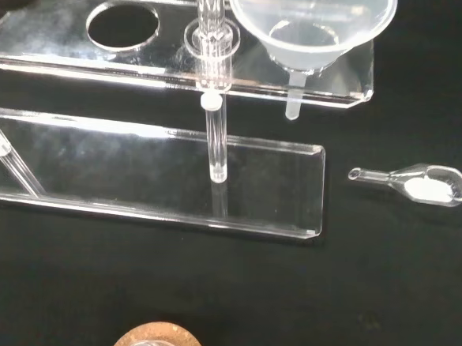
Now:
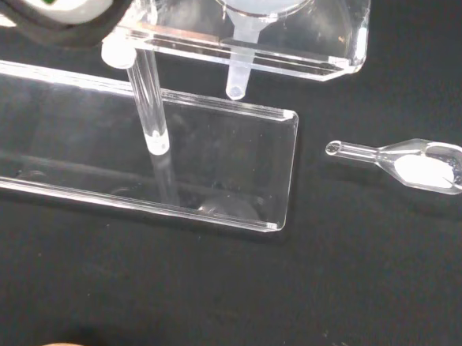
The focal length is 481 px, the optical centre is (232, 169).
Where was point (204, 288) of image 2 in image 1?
[260, 283]
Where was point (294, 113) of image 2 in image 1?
[321, 147]
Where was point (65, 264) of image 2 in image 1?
[152, 267]
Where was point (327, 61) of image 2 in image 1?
[349, 94]
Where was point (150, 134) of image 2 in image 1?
[214, 165]
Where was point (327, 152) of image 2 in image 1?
[349, 177]
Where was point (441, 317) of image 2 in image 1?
[451, 300]
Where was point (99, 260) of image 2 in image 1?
[178, 263]
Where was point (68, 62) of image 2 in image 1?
[145, 119]
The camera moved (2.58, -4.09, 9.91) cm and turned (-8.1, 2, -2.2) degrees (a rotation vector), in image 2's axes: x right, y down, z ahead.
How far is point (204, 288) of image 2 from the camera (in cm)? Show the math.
Match in image 1: (260, 283)
Lens distortion: small
With the camera's turn undone = (260, 283) rotated by (8.1, -2, 2.2) degrees = (240, 214)
Shift in y = 214 - 288 = -74 px
Pixels from centre = 214 - 169 = 45 px
Depth = (focal length * move down - pixels from centre * move ahead) / shift = (481 * (-4.09) - 45 * 9.91) / (-74) = (-1967.29 - 445.95) / (-74) = -2413.24 / (-74) = 32.6 cm
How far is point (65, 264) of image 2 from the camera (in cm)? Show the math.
Match in image 1: (152, 267)
Lens distortion: small
With the camera's turn undone = (152, 267) rotated by (8.1, -2, 2.2) degrees = (134, 195)
Shift in x = 134 - 65 = 69 px
Pixels from centre = 134 - 232 = -98 px
Depth = (focal length * move right - pixels from centre * move ahead) / shift = (481 * 2.58 - (-98) * 9.91) / 69 = (1240.98 - (-971.18)) / 69 = 2212.16 / 69 = 32.1 cm
